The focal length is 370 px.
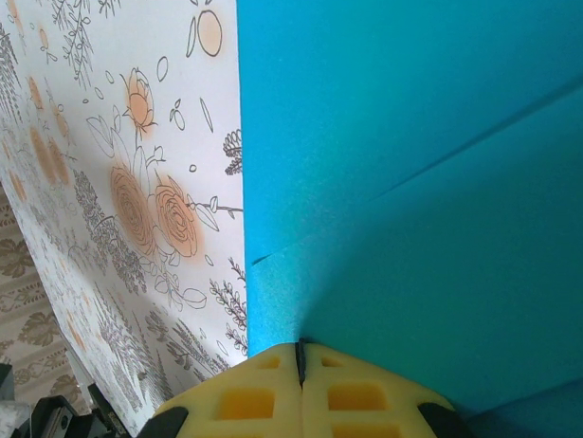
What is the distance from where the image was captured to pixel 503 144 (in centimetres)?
4.6

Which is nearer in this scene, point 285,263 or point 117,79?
point 285,263

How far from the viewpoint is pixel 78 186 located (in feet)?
0.688

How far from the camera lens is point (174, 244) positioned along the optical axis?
13.4cm

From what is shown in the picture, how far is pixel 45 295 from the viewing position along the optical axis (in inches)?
25.47

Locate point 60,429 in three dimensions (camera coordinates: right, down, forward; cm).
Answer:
(-11.2, 10.3, 18.0)

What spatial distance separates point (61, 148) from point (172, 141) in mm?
140

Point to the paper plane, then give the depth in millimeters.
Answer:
(419, 136), 53 millimeters

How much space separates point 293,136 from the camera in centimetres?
7.2

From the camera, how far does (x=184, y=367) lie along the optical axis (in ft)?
0.575

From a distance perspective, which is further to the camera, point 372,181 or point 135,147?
point 135,147

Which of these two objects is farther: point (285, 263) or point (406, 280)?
point (285, 263)

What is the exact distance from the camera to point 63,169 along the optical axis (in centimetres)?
22.2

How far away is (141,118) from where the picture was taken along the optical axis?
0.119 m

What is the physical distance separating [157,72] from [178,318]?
10.0 centimetres

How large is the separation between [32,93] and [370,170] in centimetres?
23.3

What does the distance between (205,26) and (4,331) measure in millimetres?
740

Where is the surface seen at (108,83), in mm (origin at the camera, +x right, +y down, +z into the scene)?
(-64, -47, 130)
